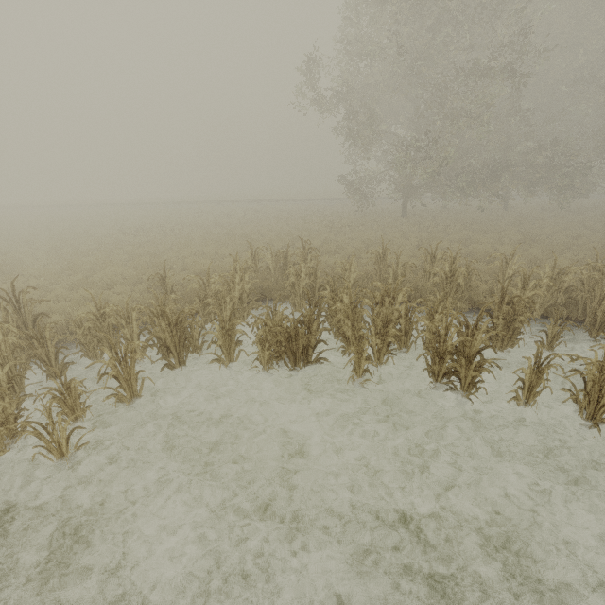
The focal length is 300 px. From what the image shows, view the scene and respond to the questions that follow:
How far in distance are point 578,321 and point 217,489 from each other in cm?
971

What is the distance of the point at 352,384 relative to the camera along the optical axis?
6738 millimetres

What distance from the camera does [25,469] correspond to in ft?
15.9

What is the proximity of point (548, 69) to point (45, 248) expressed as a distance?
31.8 m

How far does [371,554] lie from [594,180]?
98.5 feet

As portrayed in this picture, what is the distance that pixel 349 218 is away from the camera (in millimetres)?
23062

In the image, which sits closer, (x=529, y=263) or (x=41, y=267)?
(x=529, y=263)

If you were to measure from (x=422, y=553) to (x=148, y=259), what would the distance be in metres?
13.8

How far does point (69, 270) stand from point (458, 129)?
19.7 meters

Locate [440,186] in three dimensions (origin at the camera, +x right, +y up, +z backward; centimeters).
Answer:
(969, 816, -2131)

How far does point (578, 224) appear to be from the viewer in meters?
18.2

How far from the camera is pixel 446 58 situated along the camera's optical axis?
52.0 feet

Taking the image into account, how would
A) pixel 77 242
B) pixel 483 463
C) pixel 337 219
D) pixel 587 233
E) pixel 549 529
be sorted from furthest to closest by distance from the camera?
pixel 337 219, pixel 77 242, pixel 587 233, pixel 483 463, pixel 549 529

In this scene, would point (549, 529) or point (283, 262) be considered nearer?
point (549, 529)

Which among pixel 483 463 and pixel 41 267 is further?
pixel 41 267

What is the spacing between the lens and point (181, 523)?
4230 millimetres

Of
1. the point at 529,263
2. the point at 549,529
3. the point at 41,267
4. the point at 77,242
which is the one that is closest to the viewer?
the point at 549,529

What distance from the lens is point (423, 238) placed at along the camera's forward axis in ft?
51.1

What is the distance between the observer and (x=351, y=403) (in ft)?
20.5

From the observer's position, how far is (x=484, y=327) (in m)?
5.61

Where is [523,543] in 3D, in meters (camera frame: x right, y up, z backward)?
(2.85, -3.10, -3.90)

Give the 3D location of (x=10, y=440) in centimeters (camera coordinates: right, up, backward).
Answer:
(-476, -226, -494)
